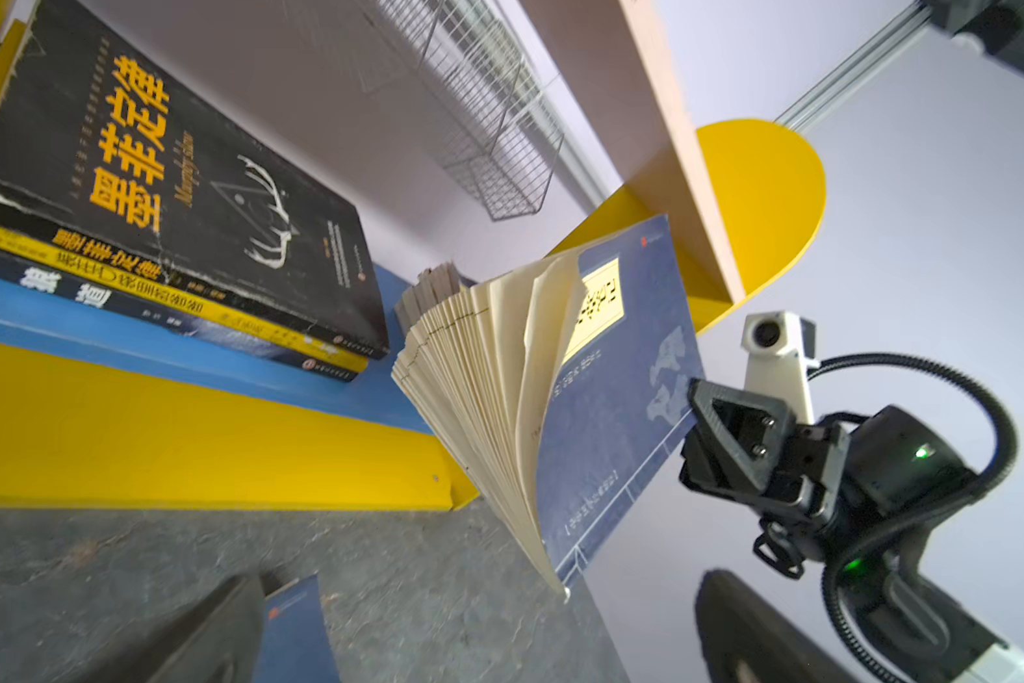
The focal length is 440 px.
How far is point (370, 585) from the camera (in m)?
0.410
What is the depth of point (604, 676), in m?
0.614
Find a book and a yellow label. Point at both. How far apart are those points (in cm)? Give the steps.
Book: at (548, 365), depth ~ 19.2 cm
Yellow label: at (603, 295), depth ~ 22.9 cm
Gap across the image ~ 4.9 cm
Depth gap = 22.9 - 19.2 = 3.7 cm
Distance = sqrt(gap across the image**2 + depth gap**2) = sqrt(4.9**2 + 3.7**2) = 6.1 cm
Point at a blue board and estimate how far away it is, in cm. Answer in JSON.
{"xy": [2, 309], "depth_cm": 17.6}
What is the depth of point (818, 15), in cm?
66.5
